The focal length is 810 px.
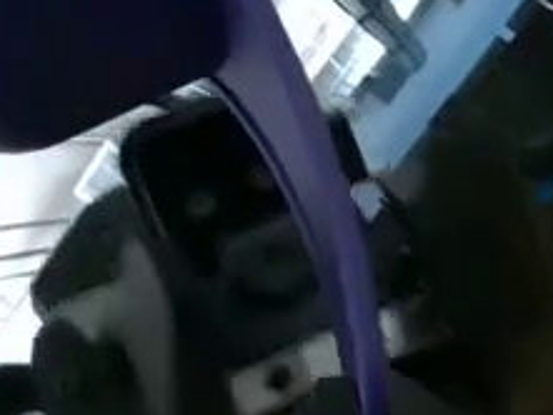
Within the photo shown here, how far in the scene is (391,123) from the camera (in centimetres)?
498.3

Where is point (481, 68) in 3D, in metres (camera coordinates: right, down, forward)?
(1.168, -0.784, 4.697)

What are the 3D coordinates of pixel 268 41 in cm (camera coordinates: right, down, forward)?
(-0.1, -1.8, 9.0)

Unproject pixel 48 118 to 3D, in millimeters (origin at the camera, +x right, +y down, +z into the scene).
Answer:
(-30, -11, 107)

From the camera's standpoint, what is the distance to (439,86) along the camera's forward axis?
4809 mm

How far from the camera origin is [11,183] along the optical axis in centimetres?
405.3

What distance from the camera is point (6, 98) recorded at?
105 mm

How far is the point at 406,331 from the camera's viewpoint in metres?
0.173

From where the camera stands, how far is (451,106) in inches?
188.39

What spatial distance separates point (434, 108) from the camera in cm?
483.4

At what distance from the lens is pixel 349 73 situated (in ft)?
16.613

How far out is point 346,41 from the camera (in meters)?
4.978
